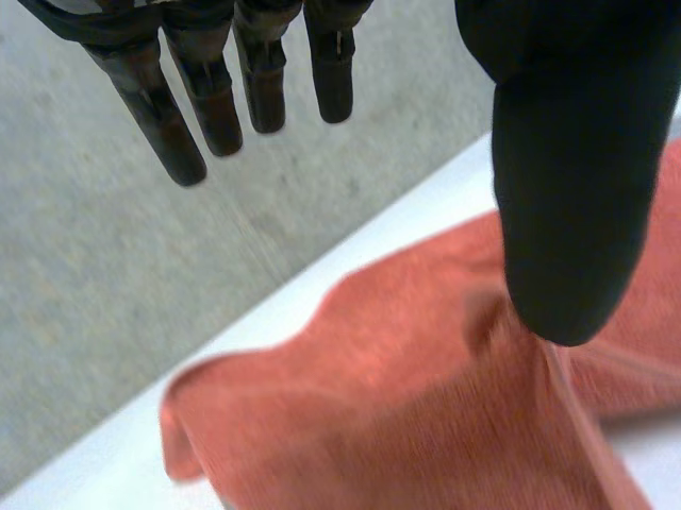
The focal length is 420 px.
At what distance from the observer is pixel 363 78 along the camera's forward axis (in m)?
0.782

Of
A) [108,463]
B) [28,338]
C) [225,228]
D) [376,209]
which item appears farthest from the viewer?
[376,209]

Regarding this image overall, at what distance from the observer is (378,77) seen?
79.8cm

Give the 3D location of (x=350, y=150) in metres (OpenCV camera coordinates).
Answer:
(0.017, -0.200, 0.772)

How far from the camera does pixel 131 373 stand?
0.602 meters

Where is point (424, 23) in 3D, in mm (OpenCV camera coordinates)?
(169, -481, 849)

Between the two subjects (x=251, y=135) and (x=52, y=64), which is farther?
(x=251, y=135)

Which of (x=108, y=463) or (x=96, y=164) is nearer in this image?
(x=108, y=463)

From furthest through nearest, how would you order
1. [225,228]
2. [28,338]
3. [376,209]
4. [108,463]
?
[376,209]
[225,228]
[28,338]
[108,463]

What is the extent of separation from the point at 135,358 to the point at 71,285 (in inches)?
5.31

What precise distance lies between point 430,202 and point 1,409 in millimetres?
689

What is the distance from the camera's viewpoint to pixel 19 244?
53.8 cm

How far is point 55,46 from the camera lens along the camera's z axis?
1.815ft

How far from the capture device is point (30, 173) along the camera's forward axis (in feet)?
1.779

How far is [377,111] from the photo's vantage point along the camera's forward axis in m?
0.799

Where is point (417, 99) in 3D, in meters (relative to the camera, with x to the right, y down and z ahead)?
(0.155, -0.324, 0.846)

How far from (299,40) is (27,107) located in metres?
0.422

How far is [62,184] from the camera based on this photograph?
55.9 centimetres

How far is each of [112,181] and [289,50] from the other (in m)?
0.363

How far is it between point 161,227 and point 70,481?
0.337m

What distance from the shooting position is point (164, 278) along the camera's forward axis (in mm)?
622

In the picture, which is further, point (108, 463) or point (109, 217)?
point (109, 217)

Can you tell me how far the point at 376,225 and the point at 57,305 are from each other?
19.59 inches
